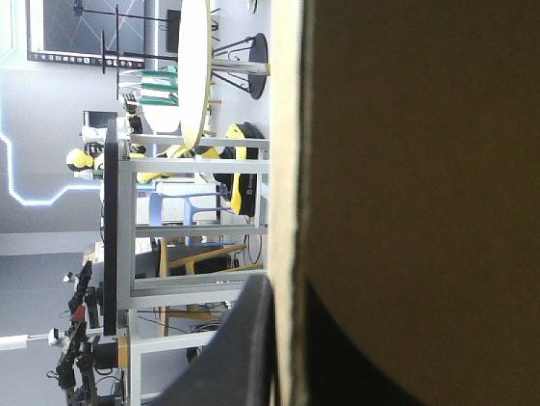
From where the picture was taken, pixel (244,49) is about 3.93 m away.
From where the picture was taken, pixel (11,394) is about 3.73 m away.
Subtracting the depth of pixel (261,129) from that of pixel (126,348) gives -1.61 m.
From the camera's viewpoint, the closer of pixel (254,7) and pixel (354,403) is pixel (354,403).
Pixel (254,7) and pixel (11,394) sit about 3.50 m from each other.
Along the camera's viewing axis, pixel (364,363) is 0.08 m out.
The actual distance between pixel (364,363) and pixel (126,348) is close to 2.10 m.
